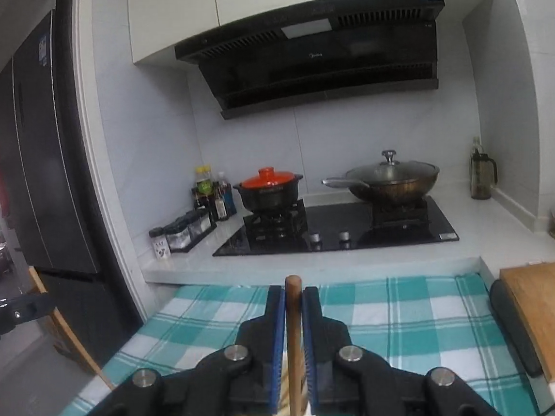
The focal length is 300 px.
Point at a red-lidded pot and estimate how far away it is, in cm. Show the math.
Position in the image: (273, 189)
Endpoints: (240, 194), (297, 183)
Span in the image = sqrt((297 - 240)^2 + (194 - 183)^2) = 58 px
True span ≈ 19.8 cm
Depth = focal length * true span / span in the image = 300 * 19.8 / 58 = 102.4 cm
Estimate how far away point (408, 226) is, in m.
0.866
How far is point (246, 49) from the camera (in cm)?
93.8
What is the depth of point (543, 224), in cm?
62.2
